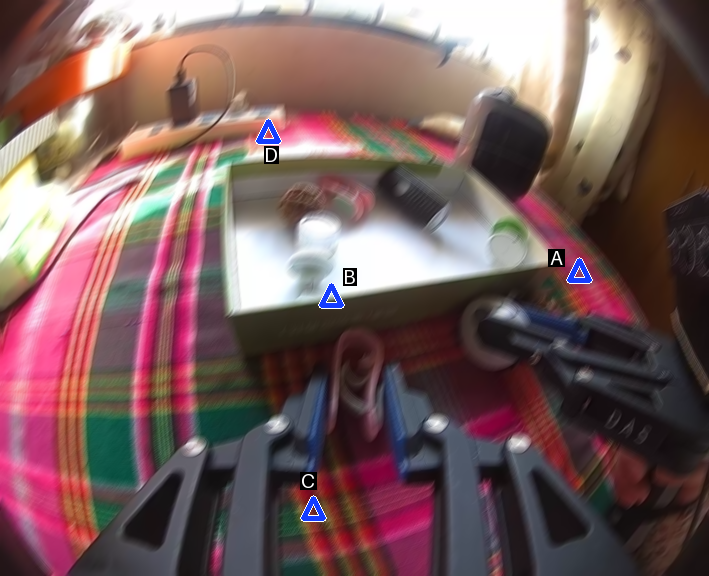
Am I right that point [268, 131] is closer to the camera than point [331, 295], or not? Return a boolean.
False

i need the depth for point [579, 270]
About 256mm

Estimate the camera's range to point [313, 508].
About 86mm

